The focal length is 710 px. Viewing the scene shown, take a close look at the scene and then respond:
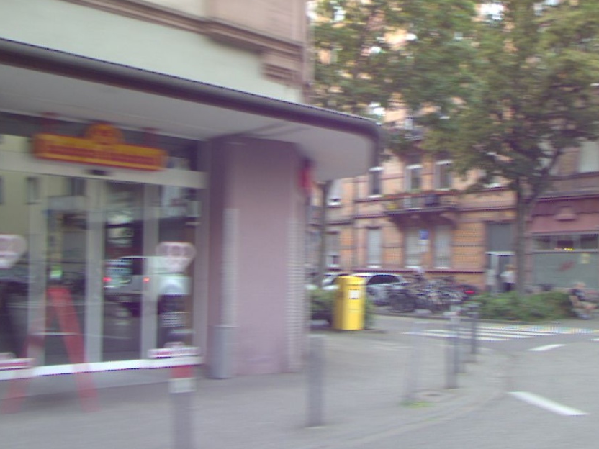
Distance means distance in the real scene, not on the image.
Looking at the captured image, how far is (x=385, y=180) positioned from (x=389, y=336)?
2387cm

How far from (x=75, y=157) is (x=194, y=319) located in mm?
2452

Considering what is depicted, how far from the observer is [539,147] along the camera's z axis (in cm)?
2485

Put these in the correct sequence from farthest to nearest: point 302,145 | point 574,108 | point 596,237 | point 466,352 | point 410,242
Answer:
point 410,242 → point 596,237 → point 574,108 → point 466,352 → point 302,145

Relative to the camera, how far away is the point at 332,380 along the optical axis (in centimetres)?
844

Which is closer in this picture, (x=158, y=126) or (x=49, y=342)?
(x=158, y=126)

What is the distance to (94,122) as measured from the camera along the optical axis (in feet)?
27.3

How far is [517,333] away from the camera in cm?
1619

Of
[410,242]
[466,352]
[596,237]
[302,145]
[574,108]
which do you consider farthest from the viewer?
[410,242]

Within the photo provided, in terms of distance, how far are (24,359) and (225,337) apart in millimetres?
2309

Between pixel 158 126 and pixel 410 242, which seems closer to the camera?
pixel 158 126

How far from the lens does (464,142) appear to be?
2538 centimetres

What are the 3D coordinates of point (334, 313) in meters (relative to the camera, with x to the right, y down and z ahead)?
(0.83, 2.03, 16.68)

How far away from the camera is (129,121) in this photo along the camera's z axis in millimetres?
8693

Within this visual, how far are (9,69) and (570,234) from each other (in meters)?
26.9

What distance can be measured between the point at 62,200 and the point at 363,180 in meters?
23.1

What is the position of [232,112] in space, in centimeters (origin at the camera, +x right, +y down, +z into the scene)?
(-77, -123, 820)

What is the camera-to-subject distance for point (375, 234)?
38.1 m

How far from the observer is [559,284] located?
2969 centimetres

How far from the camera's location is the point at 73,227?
56.9ft

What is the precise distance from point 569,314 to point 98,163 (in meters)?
19.1

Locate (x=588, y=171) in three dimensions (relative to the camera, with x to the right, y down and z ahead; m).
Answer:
(11.80, -2.06, 28.96)

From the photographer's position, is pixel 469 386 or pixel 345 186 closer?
pixel 469 386
